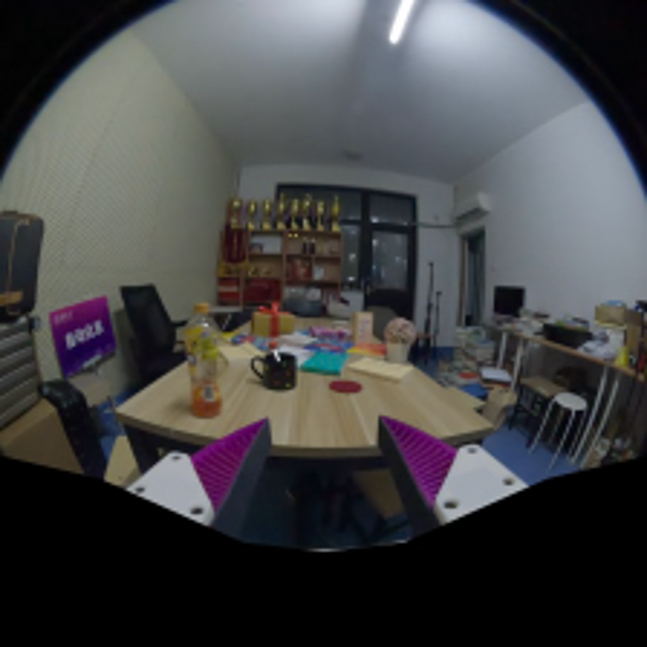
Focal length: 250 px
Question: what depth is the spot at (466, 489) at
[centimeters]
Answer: 6.8

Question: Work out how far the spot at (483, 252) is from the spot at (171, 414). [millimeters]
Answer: 3946

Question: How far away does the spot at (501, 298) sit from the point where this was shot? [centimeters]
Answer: 248.2

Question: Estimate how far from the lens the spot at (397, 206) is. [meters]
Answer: 3.653

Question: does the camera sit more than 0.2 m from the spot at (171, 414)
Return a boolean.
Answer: True

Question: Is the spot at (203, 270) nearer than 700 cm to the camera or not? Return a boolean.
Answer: True

